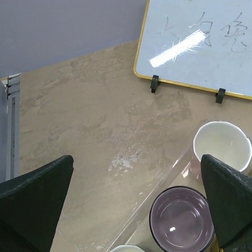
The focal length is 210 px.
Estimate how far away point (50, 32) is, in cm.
52.2
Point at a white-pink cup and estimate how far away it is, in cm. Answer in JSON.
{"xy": [223, 146], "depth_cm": 33.9}
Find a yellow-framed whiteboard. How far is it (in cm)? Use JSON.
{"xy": [215, 42], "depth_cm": 44.4}
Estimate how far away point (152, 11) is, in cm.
47.2
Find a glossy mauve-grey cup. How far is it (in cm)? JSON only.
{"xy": [181, 219], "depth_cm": 30.5}
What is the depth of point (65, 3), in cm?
48.0
